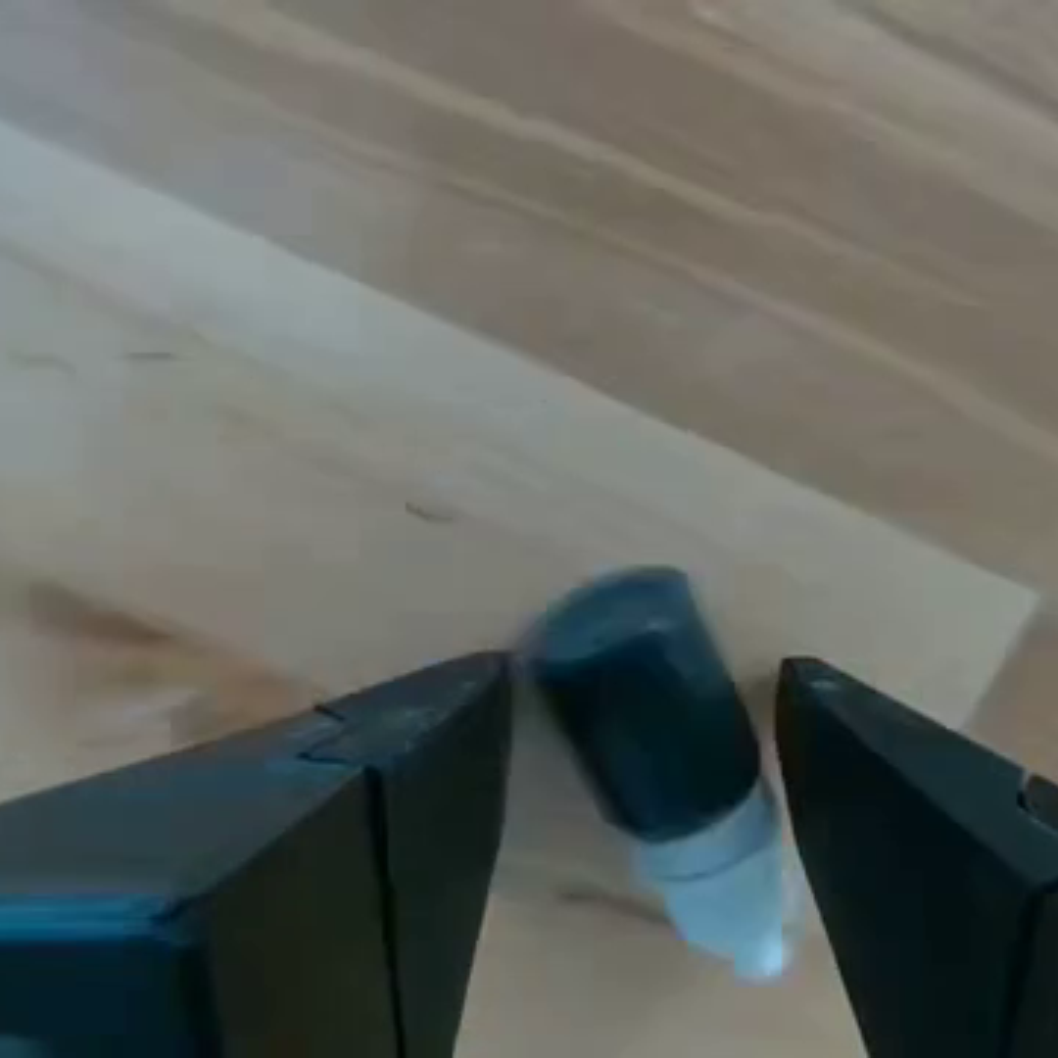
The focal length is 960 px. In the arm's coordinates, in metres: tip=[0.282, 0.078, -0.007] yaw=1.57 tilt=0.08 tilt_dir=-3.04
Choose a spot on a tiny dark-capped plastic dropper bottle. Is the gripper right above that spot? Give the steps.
Tiny dark-capped plastic dropper bottle: pixel (659, 759)
Spot straight below the gripper: (655, 696)
Gap right in the picture ≈ 0.001 m
Gap up in the picture ≈ -0.008 m
Picture right, in the arm's axes = (cos(yaw), sin(yaw)) = (cos(1.57), sin(1.57)) = (0.001, 1.000)
Picture up, in the arm's axes = (-sin(yaw), cos(yaw)) = (-1.000, 0.001)
Move = gap right · picture right + gap up · picture up = 0.001 · (0.001, 1.000) + (-0.008) · (-1.000, 0.001) = (0.008, 0.001) m
Goal = tip + move = (0.282, 0.078) + (0.008, 0.001) = (0.290, 0.079) m
Distance to move = √(0.008² + 0.001²) = 0.008 m
Lined up (within 0.02 m)? 0.008 < 0.02, so yes
